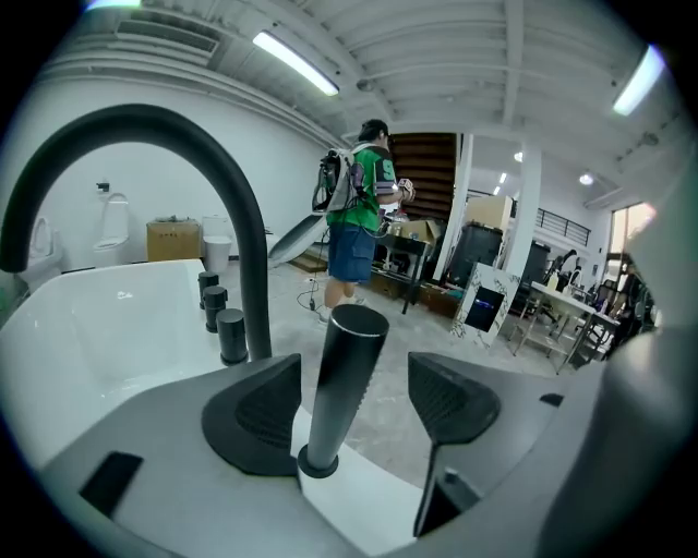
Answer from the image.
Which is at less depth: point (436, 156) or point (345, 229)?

Point (345, 229)

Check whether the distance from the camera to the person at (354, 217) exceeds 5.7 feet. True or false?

False

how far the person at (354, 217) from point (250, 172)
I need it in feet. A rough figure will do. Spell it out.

Eight feet

